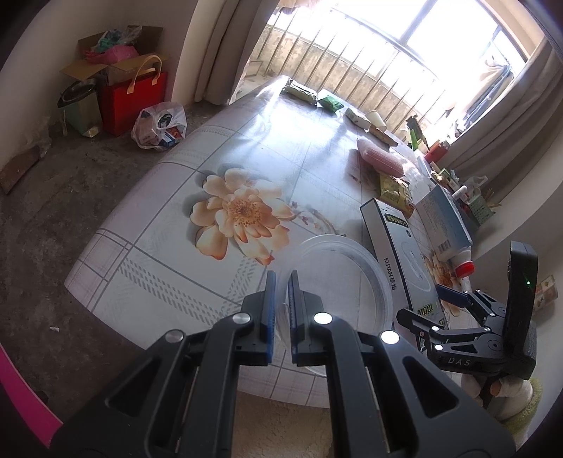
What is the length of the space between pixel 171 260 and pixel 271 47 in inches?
95.42

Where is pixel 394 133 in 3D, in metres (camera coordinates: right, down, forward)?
(1.192, -0.971, 1.955)

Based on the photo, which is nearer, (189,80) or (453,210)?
(453,210)

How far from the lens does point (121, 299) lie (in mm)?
107

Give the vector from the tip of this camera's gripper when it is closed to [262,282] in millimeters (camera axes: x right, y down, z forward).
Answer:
(-16, 11, 35)

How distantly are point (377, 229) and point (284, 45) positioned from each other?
90.78 inches

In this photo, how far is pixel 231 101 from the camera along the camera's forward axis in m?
1.205

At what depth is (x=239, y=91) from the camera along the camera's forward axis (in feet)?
4.779

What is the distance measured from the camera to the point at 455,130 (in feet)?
3.994

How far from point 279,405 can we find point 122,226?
0.179 meters

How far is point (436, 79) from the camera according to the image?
134.7 cm

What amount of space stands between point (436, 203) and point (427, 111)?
6.799ft

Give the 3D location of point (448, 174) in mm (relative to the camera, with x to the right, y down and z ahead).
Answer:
(908, -270, 914)

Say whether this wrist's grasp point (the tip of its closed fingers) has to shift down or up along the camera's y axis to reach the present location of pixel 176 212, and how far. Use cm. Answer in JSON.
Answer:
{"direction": "up", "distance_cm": 4.4}

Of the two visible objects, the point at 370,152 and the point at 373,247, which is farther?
the point at 370,152

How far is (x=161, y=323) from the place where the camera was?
113 mm

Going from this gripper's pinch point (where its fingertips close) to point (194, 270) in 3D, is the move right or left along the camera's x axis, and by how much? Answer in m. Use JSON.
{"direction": "left", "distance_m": 0.064}

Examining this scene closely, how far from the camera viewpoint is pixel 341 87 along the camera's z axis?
1829 mm

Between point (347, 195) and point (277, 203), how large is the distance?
0.121 meters

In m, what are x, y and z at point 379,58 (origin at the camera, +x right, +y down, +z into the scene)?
(0.913, -1.576, 1.462)

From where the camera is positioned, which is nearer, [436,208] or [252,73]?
[436,208]

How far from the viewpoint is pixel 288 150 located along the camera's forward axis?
0.293 meters

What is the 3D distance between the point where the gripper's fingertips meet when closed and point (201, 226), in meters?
0.083

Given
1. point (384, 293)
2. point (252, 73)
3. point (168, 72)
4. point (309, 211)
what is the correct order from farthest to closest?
point (252, 73) > point (168, 72) > point (309, 211) > point (384, 293)

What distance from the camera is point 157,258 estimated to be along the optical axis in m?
0.137

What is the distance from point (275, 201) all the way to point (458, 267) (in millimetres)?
362

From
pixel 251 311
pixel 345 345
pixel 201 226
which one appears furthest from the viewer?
pixel 201 226
